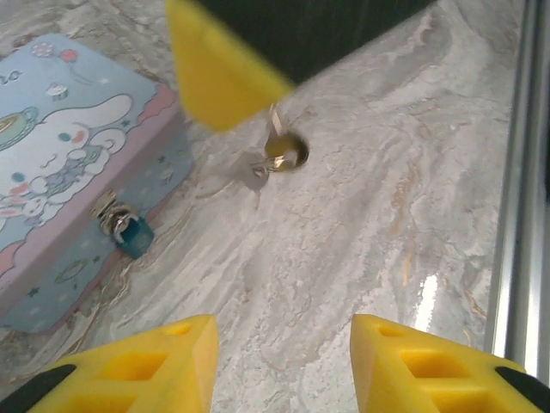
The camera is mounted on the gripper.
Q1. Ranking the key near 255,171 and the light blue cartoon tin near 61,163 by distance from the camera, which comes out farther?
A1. The key

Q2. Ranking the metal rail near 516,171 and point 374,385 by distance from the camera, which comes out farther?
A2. The metal rail near 516,171

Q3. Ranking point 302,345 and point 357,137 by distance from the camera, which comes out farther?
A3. Point 357,137

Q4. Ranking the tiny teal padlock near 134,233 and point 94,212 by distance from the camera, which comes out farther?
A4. The tiny teal padlock near 134,233

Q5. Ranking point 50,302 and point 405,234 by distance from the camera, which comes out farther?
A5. Point 405,234

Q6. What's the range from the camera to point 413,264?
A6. Around 10.2 inches

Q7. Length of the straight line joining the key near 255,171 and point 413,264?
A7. Around 5.8 inches

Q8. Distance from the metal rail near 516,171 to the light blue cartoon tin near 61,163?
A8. Around 14.3 inches

